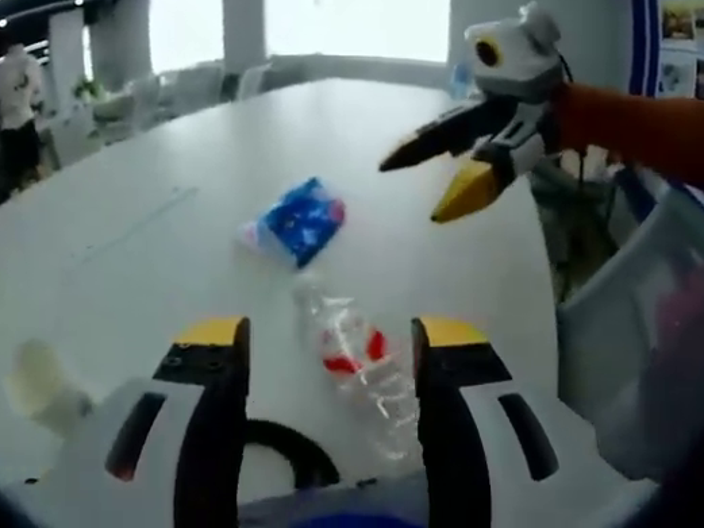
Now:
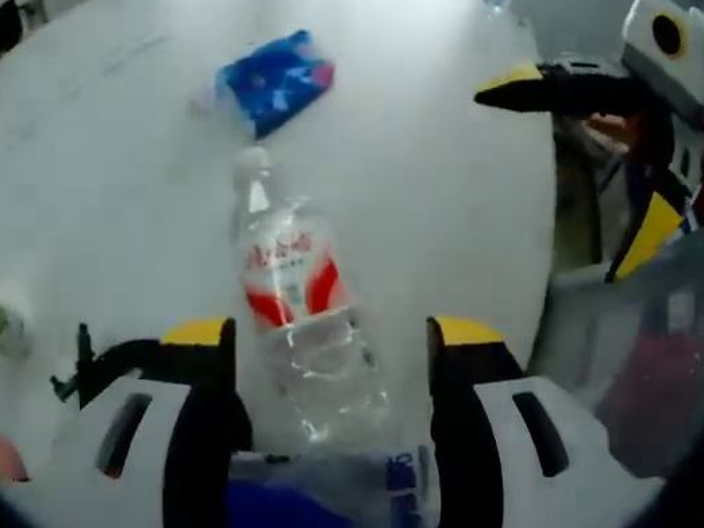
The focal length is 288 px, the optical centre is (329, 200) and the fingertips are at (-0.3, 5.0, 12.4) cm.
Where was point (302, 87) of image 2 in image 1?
[323, 224]
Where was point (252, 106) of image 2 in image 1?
[290, 243]
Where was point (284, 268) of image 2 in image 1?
[348, 337]
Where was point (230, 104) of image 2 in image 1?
[274, 243]
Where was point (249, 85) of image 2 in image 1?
[284, 228]
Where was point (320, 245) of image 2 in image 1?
[368, 321]
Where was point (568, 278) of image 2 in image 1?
[582, 291]
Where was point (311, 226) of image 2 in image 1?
[361, 312]
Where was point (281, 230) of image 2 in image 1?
[341, 316]
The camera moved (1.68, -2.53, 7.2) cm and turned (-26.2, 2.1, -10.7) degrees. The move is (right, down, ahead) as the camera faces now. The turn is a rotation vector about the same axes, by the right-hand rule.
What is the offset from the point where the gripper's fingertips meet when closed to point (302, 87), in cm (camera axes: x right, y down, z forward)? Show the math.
In image 1: (323, 224)
Lens distortion: too large to triangulate
Depth ≈ 26.7 cm
Right of the camera ≈ -2.7 cm
Down from the camera ≈ -11.1 cm
From the fingertips = (right, down, depth) − fingertips = (-2.7, -11.1, 26.7) − (-0.3, 5.0, 12.4) = (-2.4, -16.1, 14.3) cm
Between the fingers? no
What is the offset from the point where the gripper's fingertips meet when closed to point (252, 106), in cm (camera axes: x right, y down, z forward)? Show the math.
In image 1: (290, 243)
Lens distortion: too large to triangulate
Depth ≈ 23.5 cm
Right of the camera ≈ -6.7 cm
Down from the camera ≈ -8.2 cm
From the fingertips = (right, down, depth) − fingertips = (-6.7, -8.2, 23.5) − (-0.3, 5.0, 12.4) = (-6.4, -13.2, 11.1) cm
Between the fingers? no
